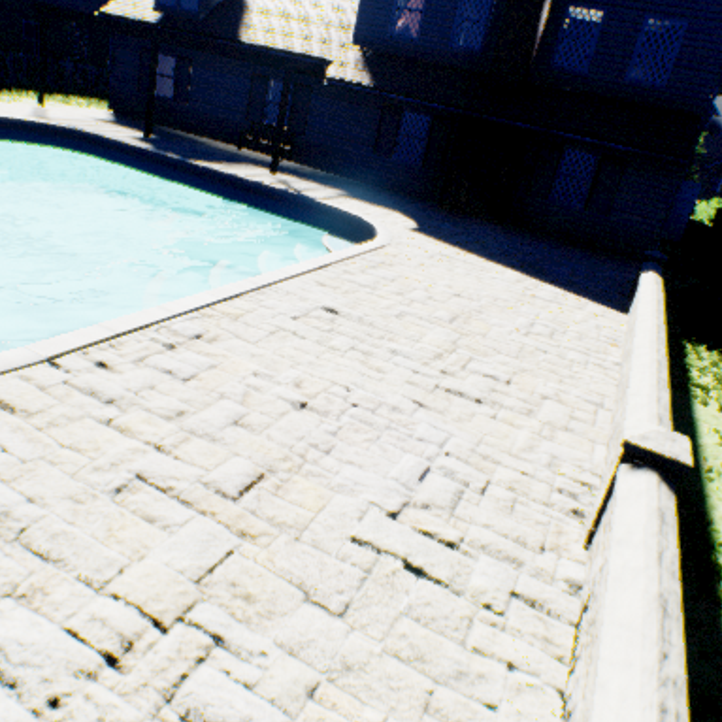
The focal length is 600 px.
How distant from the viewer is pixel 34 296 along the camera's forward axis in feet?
40.7

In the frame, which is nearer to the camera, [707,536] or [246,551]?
[246,551]

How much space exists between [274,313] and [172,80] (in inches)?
715

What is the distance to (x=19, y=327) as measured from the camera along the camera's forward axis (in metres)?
11.1

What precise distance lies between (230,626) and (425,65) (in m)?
17.4

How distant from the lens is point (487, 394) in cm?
670

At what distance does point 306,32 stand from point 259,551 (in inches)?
772

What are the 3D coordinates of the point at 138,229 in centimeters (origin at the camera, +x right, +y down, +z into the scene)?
(-655, -393, 1752)

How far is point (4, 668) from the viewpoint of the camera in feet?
9.68

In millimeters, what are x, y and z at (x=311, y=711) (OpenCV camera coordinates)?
(-236, 1677, 3077)

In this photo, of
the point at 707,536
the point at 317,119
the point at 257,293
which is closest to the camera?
the point at 707,536

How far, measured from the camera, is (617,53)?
50.0 ft

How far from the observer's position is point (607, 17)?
1507cm

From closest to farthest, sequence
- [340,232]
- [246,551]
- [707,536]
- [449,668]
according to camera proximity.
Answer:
[449,668] < [246,551] < [707,536] < [340,232]

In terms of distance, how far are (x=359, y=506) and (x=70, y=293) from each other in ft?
35.4

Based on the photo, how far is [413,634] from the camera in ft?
11.8

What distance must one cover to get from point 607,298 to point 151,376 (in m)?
9.39

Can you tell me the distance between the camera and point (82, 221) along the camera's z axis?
1768 centimetres

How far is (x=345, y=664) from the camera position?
11.0ft

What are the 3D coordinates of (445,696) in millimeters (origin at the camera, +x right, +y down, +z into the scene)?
(442, 1728, 3300)

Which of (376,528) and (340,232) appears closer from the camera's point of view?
(376,528)

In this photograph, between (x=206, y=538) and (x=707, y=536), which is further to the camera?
(x=707, y=536)

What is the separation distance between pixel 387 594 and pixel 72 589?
1.79 meters
